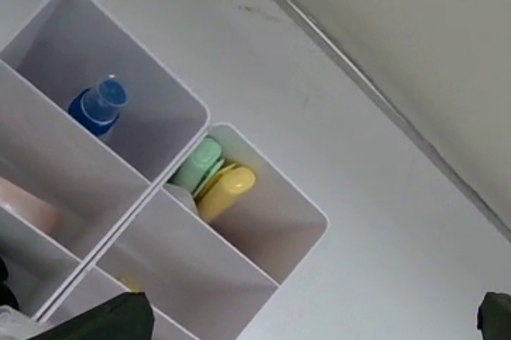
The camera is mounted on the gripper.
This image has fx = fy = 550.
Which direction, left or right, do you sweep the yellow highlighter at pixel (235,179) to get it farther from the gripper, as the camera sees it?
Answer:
left
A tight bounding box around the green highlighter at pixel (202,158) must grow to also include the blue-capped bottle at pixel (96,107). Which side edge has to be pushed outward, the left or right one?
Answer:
left
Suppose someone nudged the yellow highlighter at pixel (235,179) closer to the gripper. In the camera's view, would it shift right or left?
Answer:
right
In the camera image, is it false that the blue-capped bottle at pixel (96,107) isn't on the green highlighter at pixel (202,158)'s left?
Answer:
yes
